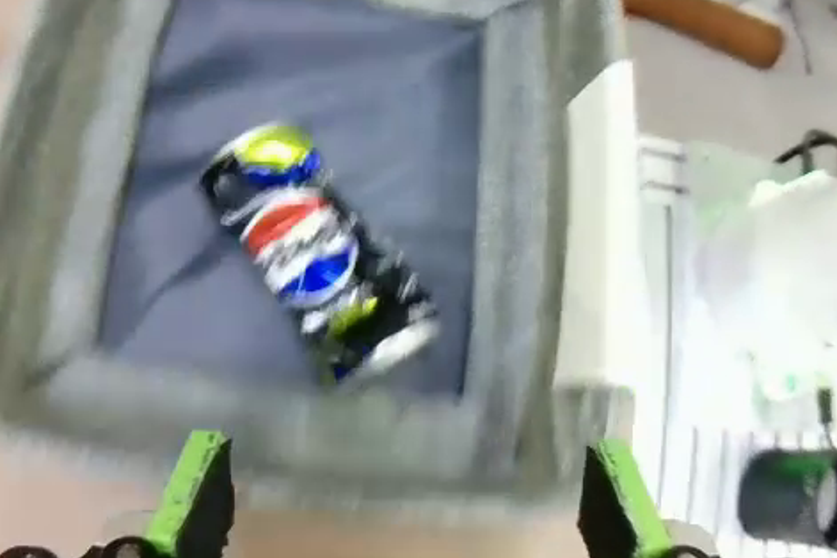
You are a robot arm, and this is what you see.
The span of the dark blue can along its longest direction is 4.3 inches.
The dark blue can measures 1.8 inches across.
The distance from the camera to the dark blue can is 9.8 inches.
